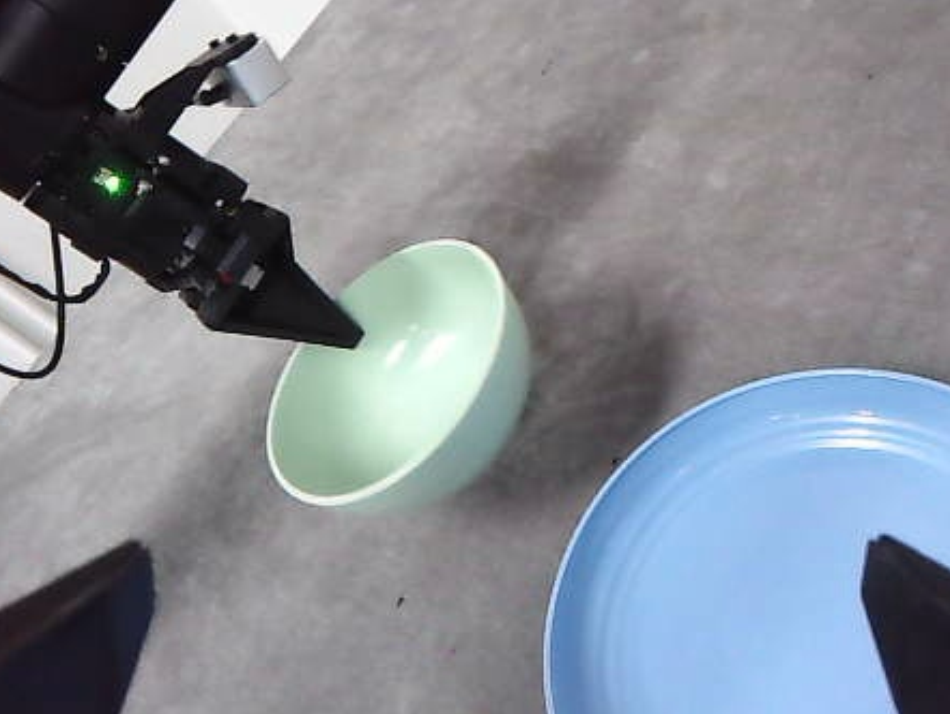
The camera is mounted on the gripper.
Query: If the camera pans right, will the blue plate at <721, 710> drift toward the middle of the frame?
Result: Yes.
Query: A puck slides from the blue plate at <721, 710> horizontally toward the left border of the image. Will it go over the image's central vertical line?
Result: Yes.
